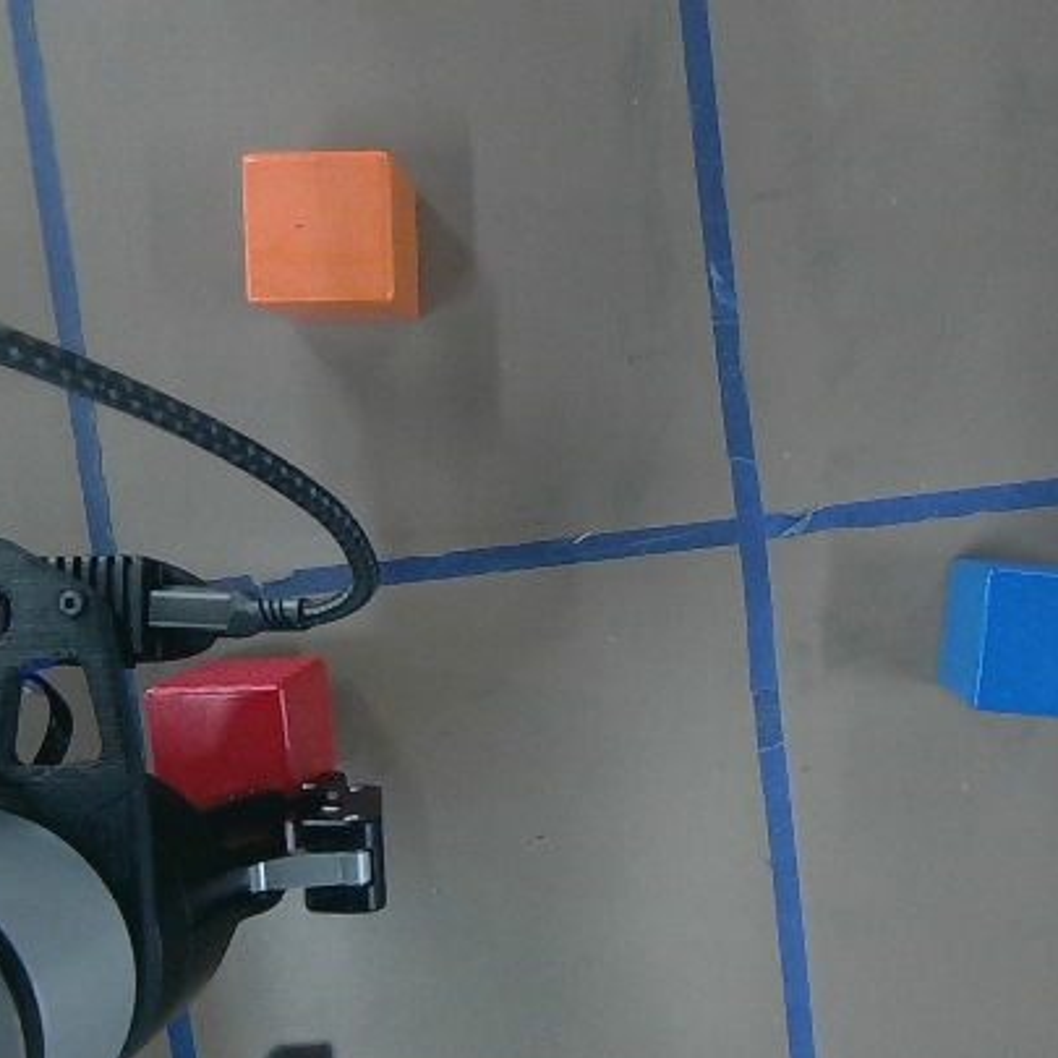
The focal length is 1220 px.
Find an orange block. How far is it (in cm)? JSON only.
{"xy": [327, 215], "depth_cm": 39.7}
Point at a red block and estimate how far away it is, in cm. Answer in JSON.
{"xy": [241, 730], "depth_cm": 39.8}
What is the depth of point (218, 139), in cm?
44.3
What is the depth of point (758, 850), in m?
0.471
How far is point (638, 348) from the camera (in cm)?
44.9
